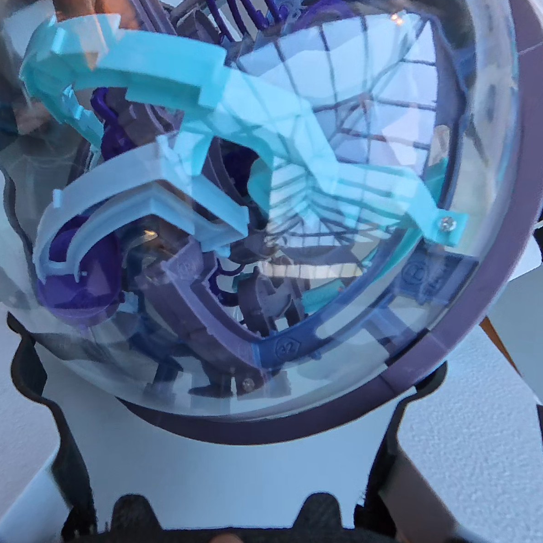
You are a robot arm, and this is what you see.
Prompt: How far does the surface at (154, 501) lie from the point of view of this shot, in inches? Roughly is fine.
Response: 7 in or so.

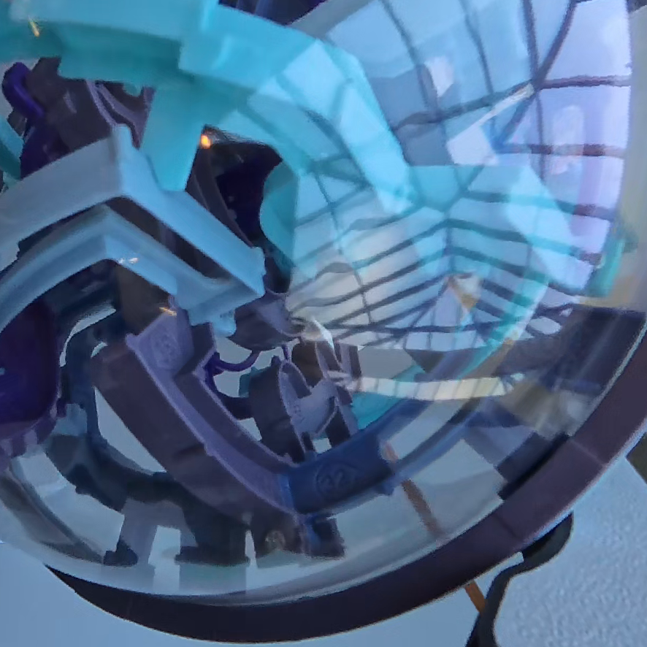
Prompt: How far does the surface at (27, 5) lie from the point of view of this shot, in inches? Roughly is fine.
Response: 3 in or so.

